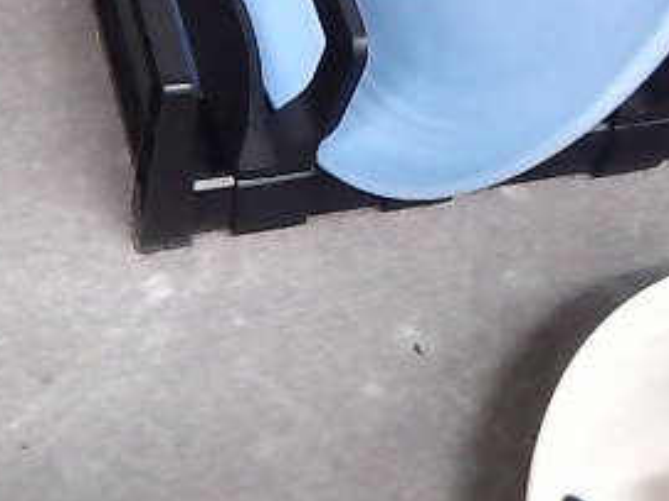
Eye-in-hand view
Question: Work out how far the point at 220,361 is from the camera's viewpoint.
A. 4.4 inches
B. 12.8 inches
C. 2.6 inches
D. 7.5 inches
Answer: B

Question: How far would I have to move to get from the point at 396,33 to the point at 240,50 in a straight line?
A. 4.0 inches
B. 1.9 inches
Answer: B

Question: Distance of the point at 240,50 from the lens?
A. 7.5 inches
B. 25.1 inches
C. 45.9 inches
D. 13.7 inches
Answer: D

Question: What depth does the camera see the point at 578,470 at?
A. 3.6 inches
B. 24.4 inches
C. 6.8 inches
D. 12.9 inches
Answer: D

